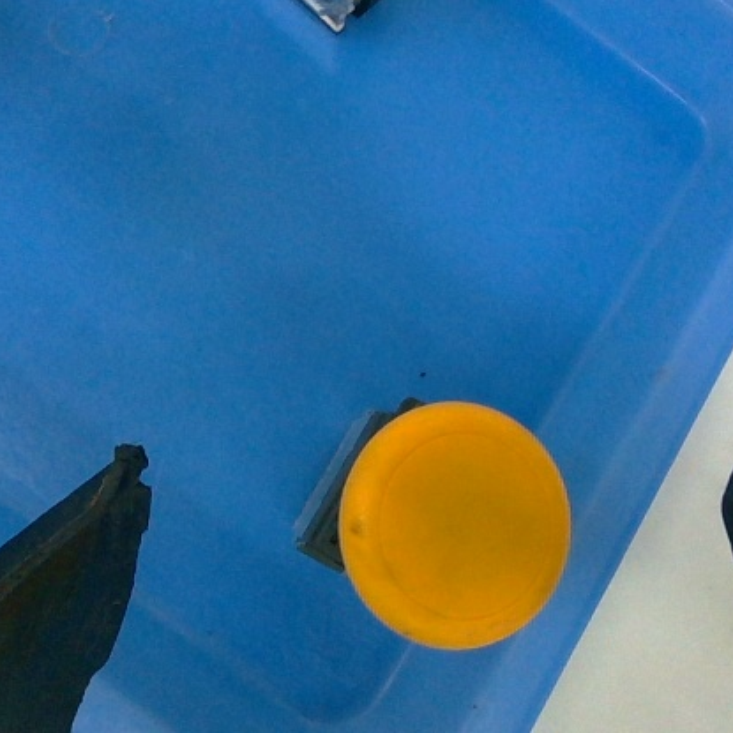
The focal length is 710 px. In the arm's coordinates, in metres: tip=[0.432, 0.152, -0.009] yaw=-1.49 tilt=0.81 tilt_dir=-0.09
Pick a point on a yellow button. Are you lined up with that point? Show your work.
Yellow button: at (449, 525)
Going straight down, the gripper lands at: (422, 489)
Error right in the image ≈ 0.004 m
Error up in the image ≈ -0.005 m
Image right, in the arm's axes = (cos(yaw), sin(yaw)) = (cos(-1.49), sin(-1.49)) = (0.081, -0.997)
Image up, in the arm's axes = (-sin(yaw), cos(yaw)) = (0.997, 0.081)
Move = error right × image right + error up × image up = 0.004 × (0.081, -0.997) + (-0.005) × (0.997, 0.081) = (-0.005, -0.004) m
Goal = tip + move = (0.432, 0.152) + (-0.005, -0.004) = (0.427, 0.148) m
Distance to move = √((-0.005)² + (-0.004)²) = 0.006 m
Lined up (within 0.02 m)? 0.006 < 0.02, so yes
